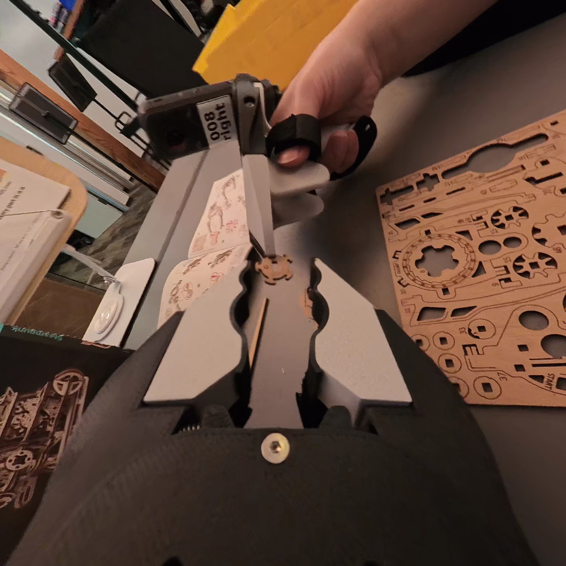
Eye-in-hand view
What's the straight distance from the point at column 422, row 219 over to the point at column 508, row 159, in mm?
62
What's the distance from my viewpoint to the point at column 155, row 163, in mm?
3567
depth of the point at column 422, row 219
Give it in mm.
172
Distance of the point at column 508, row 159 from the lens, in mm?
157
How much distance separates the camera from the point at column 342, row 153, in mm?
188
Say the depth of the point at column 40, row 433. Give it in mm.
235
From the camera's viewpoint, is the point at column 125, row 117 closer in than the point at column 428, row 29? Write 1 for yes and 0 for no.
0
